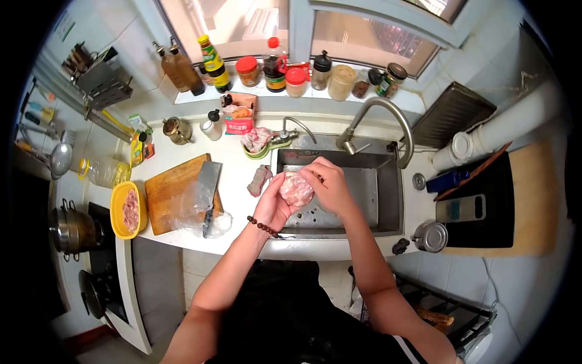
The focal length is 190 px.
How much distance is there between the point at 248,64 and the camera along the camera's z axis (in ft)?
1.830

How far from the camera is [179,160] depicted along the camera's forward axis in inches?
30.92

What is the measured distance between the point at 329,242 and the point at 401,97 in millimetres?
691

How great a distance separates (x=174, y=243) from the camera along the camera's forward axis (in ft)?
2.173

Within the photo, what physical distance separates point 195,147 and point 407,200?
39.54 inches

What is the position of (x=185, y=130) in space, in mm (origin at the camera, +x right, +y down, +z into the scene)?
(-489, -211, 708)

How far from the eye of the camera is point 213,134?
71.2 cm

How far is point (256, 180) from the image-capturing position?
70.2cm

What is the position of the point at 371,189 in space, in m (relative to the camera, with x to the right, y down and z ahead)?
(0.414, 0.066, 0.962)

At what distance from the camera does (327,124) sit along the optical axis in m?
0.777

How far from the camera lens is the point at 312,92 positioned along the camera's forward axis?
0.647m

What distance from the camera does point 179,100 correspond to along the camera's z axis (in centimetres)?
62.9

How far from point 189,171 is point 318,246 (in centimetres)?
61.3

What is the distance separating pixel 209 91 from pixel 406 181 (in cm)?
94.0

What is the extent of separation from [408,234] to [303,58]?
0.849 meters

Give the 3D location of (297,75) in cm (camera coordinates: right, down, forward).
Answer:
(0.7, -34.6, 56.3)

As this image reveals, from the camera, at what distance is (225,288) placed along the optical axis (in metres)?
0.306
